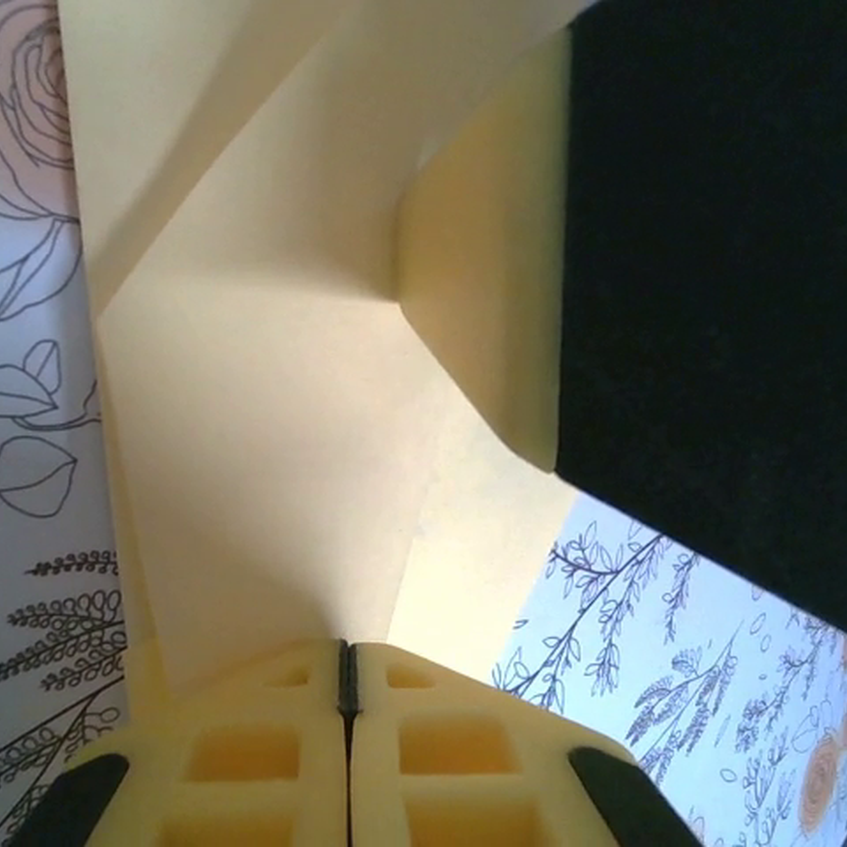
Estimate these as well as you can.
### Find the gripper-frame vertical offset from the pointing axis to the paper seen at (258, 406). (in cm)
3cm up.

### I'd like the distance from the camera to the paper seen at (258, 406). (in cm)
About 9cm.

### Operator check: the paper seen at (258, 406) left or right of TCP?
Left.

